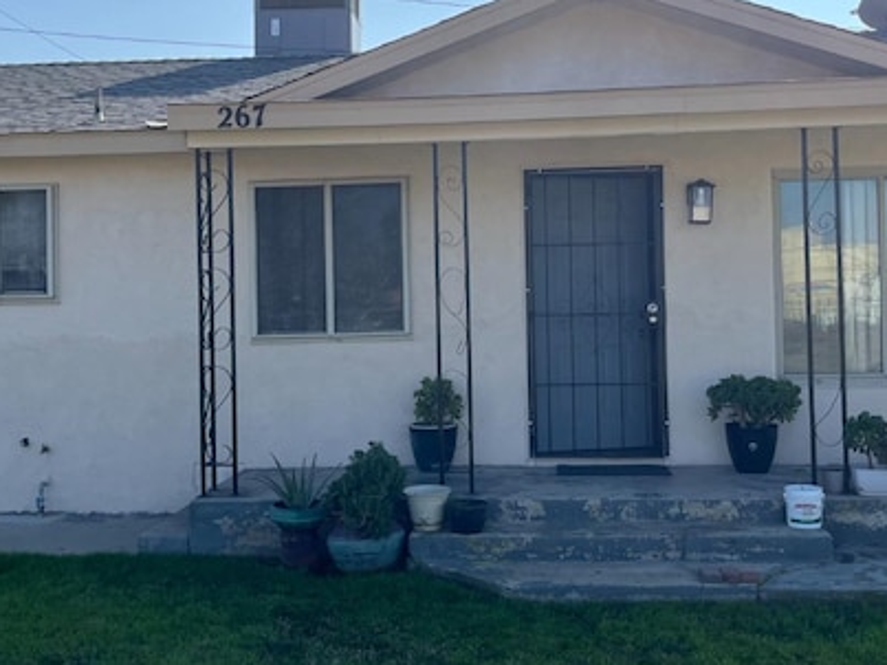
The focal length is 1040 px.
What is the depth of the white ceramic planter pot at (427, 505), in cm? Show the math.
Edge pixels: (427, 483), (427, 532)
Real size ≈ 29.5 cm
Apparent size = 532 - 483 = 49 px
Depth = focal length · real size / apparent size = 1040 · 29.5 / 49 = 626.1 cm
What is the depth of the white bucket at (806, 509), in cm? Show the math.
Edge pixels: (804, 483), (804, 529)
Real size ≈ 26.8 cm
Apparent size = 529 - 483 = 46 px
Depth = focal length · real size / apparent size = 1040 · 26.8 / 46 = 605.9 cm
